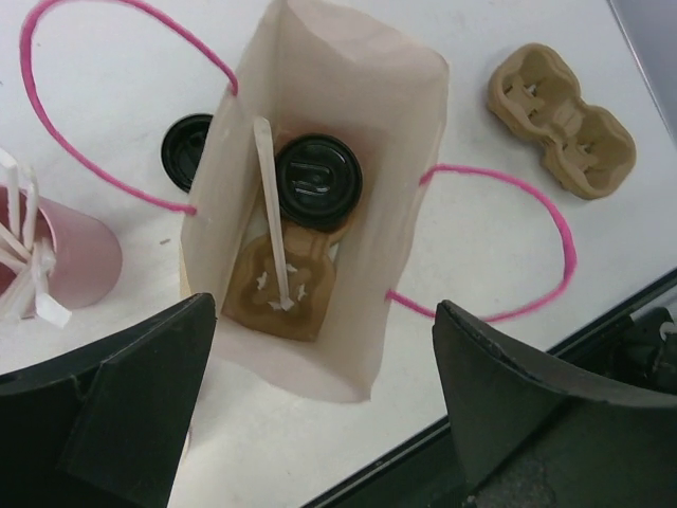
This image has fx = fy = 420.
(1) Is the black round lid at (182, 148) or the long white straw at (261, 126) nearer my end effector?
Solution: The long white straw
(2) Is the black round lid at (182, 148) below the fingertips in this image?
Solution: No
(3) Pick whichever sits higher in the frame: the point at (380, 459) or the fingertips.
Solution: The fingertips
